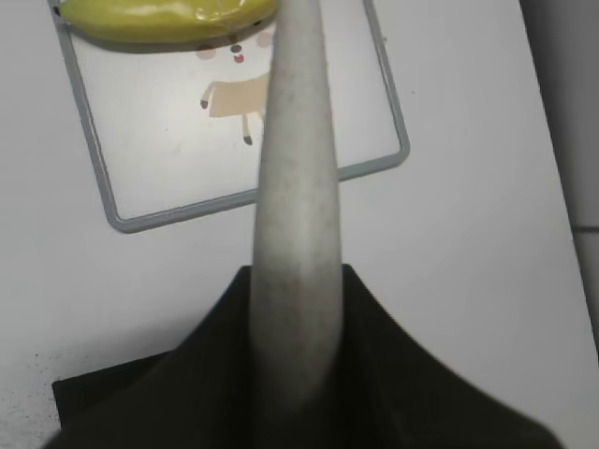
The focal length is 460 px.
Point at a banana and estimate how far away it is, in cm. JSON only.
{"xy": [115, 21], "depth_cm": 29.0}
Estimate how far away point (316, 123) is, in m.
0.102
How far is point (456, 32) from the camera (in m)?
0.356
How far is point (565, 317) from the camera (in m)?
0.365
